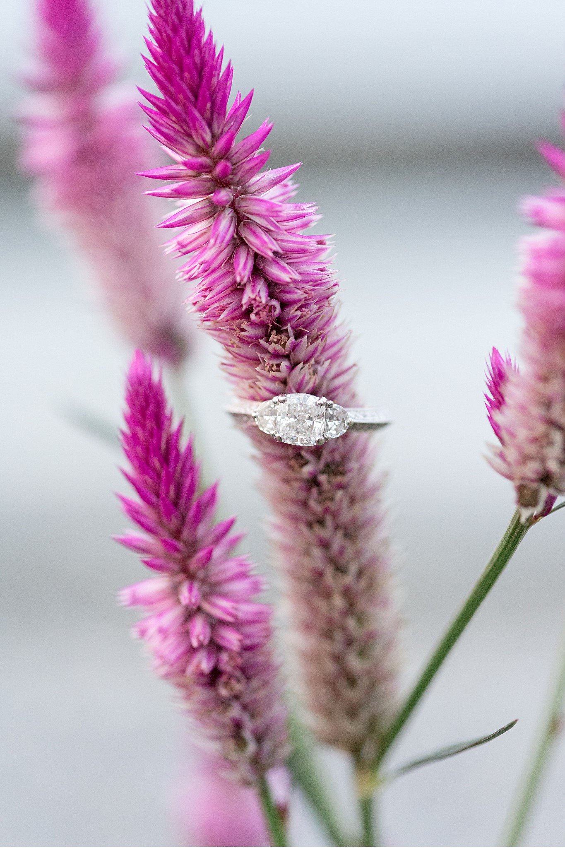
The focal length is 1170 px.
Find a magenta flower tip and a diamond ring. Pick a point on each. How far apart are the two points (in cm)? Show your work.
Magenta flower tip: at (198, 591), depth ≈ 14.4 cm
Diamond ring: at (304, 418), depth ≈ 13.6 cm
Offset across the image ≈ 2.5 cm
Depth offset = 14.4 - 13.6 = 0.8 cm
Total distance = sqrt(offset across the image^2 + depth offset^2) = sqrt(2.5^2 + 0.8^2) = 2.6 cm
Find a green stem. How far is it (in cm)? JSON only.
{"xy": [458, 627], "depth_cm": 14.3}
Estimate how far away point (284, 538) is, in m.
0.154
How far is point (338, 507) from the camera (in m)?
0.150
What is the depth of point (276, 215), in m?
0.129
